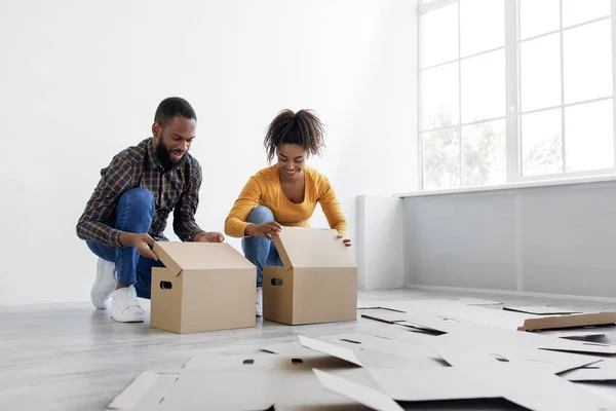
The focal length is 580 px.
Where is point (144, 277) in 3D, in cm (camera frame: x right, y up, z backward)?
(-57, -25, -203)

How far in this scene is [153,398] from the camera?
884 millimetres

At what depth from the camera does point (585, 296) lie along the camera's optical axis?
109 inches

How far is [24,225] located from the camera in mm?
2406

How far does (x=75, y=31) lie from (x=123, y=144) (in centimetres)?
54

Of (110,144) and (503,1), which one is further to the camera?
(503,1)

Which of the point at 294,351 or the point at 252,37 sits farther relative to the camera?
the point at 252,37

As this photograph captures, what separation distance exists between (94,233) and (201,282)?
44 cm

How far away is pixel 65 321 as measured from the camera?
1848mm

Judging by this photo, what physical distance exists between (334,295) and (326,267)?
0.32ft

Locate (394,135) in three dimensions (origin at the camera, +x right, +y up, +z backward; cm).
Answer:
(57, 46, -379)

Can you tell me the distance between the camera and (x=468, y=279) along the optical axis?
3.30 m

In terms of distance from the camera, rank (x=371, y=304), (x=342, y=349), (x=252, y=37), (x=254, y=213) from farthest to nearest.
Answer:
(x=252, y=37), (x=371, y=304), (x=254, y=213), (x=342, y=349)

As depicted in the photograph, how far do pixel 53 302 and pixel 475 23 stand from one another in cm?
291

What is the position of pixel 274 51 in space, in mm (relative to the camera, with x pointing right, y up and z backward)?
(-187, 860, -3248)

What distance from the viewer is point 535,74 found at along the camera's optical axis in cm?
330

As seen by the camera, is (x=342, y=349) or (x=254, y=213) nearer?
(x=342, y=349)

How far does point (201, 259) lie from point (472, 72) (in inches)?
103

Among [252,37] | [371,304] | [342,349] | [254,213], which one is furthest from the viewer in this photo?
[252,37]

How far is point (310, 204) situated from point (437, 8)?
7.75ft

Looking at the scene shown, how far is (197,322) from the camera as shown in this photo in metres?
1.60

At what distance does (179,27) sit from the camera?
2893 mm

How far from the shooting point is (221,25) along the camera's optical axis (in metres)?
3.04
